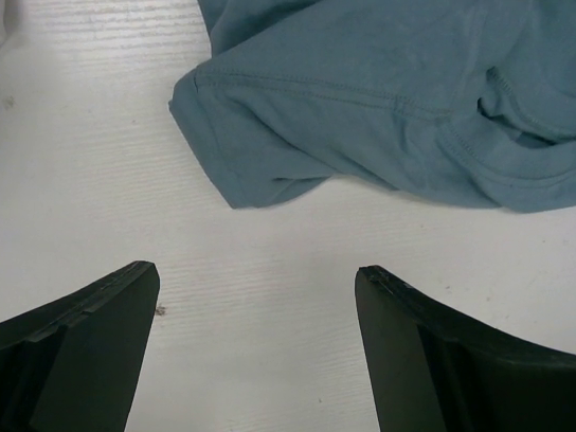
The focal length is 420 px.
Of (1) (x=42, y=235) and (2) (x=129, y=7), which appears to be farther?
(1) (x=42, y=235)

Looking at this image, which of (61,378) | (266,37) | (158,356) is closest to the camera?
(61,378)

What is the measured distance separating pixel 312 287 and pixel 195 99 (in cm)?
15.5

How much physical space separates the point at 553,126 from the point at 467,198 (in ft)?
0.248

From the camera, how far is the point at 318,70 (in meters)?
0.218

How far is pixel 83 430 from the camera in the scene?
0.089 meters

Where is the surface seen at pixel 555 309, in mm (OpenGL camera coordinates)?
(213, -75, -334)

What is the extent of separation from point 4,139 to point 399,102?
0.785 feet

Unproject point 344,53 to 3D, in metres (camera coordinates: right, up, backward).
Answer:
(0.030, 0.085, -0.220)

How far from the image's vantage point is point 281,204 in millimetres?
283

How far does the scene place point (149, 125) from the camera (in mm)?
259

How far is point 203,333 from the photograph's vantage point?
29.7cm

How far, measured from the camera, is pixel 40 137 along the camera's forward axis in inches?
9.87

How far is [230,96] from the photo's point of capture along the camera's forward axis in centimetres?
21.9

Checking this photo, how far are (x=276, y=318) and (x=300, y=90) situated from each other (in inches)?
6.46

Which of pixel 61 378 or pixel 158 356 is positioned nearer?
pixel 61 378

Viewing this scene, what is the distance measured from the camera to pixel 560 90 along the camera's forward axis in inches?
11.04
